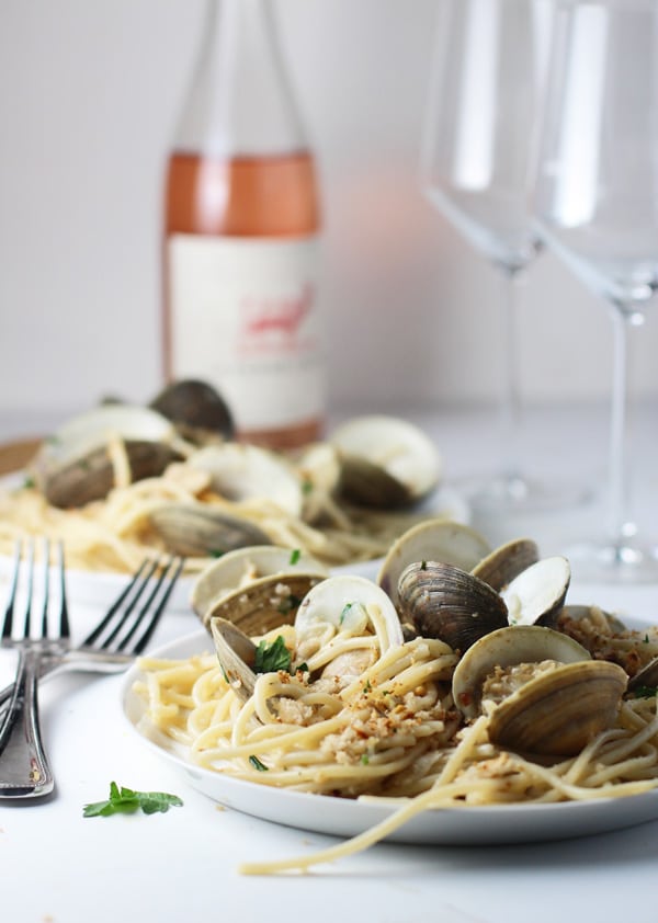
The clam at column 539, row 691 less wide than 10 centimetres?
Yes
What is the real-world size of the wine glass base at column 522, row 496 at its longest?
7.6 centimetres
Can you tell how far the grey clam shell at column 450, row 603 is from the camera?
81.0 centimetres
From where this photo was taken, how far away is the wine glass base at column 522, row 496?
130.2 centimetres
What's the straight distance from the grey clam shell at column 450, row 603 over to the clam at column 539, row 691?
6.8 centimetres
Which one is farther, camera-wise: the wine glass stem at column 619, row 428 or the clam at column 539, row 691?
The wine glass stem
